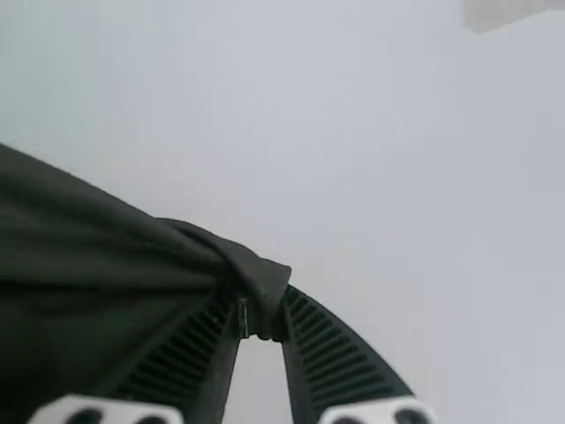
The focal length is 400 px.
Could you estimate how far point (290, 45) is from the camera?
0.243 m

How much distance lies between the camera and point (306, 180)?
0.265m

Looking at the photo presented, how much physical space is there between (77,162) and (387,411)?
0.258 meters

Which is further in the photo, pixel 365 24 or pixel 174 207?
pixel 174 207

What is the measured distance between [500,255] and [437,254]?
0.138 feet

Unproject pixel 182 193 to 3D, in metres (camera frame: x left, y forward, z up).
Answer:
(0.073, 0.268, 0.013)

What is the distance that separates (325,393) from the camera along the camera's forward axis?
0.084 metres

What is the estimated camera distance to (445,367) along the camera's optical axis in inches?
11.88

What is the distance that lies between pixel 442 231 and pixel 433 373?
0.374 feet

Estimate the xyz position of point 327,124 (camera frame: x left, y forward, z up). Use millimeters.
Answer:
(-23, 256, 56)

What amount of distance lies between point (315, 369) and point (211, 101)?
202mm

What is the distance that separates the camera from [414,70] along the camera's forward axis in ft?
0.813

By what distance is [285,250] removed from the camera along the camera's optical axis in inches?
10.85

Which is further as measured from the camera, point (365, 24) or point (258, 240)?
point (258, 240)

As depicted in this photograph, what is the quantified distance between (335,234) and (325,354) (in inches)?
7.14

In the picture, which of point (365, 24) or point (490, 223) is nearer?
point (365, 24)

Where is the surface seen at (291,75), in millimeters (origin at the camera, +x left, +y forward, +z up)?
(0, 250, 86)

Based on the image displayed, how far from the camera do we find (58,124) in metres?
0.258

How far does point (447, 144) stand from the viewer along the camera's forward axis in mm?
257

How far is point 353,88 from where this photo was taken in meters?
0.251

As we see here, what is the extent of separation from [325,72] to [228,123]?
6.9 cm
